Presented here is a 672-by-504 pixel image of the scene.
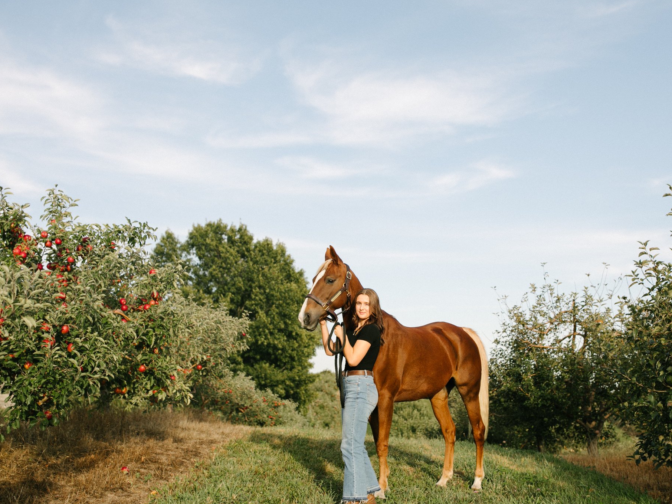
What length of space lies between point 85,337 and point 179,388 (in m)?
3.03

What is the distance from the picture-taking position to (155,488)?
747 centimetres

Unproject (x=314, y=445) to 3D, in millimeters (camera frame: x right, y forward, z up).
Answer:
(-440, 11371, -4150)

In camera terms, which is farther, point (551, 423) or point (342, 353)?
point (551, 423)

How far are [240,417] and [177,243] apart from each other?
19.7 metres

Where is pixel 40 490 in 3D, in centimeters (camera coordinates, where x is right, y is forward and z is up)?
(-365, 684, -296)

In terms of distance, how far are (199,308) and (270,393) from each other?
539 inches

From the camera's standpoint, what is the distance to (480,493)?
24.4 feet

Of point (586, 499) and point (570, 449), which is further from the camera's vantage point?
point (570, 449)

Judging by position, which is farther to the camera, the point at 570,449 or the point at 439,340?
the point at 570,449

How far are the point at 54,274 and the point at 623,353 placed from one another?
1140cm

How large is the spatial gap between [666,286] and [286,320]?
2885cm

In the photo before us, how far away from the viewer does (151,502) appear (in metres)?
6.82

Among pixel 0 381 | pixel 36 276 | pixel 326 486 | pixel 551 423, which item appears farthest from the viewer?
pixel 551 423

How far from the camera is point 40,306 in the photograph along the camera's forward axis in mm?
4943

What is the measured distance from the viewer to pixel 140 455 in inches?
356

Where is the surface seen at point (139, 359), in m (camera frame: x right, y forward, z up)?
(-2.93, 8.08, -1.61)

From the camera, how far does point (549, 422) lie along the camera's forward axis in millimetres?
16641

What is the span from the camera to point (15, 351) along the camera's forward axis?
6.02 metres

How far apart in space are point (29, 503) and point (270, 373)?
88.1ft

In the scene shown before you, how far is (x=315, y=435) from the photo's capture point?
13557mm

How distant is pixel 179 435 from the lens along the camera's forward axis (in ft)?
37.0

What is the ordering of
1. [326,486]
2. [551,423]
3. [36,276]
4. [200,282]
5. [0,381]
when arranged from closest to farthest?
[36,276], [0,381], [326,486], [551,423], [200,282]
